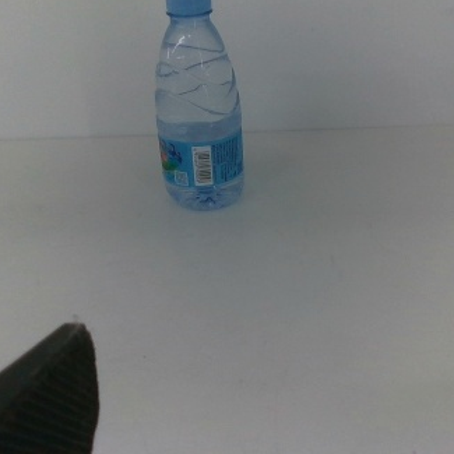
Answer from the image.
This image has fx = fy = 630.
<question>How much do the fingers need to go left or right to get in line with the bottle?</question>
<answer>left by 5.0 centimetres</answer>
<question>Project the fingertip-to-bottle vector onto the approach axis: how long is it?</question>
<answer>36.0 centimetres</answer>
